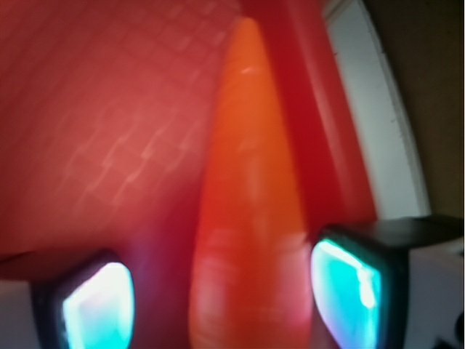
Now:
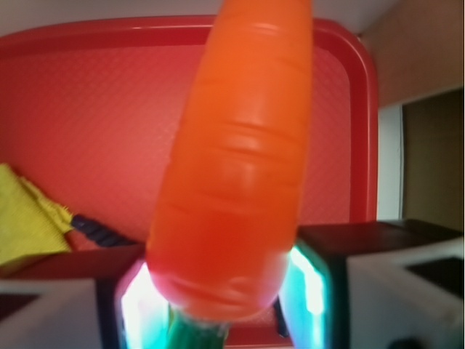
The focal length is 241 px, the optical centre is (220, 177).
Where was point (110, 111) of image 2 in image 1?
out of view
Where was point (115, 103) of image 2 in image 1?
out of view
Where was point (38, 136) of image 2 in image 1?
out of view
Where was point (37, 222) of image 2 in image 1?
out of view
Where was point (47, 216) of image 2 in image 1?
out of view
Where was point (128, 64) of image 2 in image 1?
out of view
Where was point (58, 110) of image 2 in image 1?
out of view
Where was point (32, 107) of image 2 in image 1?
out of view
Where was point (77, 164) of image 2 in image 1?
out of view
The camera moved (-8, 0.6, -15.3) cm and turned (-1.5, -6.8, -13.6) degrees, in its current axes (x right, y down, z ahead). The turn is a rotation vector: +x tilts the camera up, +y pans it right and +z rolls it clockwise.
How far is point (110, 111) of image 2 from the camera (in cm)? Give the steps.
In image 1: out of view, so can't triangulate
Estimated depth ≈ 20.2 cm
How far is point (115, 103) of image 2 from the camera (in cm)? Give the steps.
In image 1: out of view, so can't triangulate
Estimated depth ≈ 20.2 cm
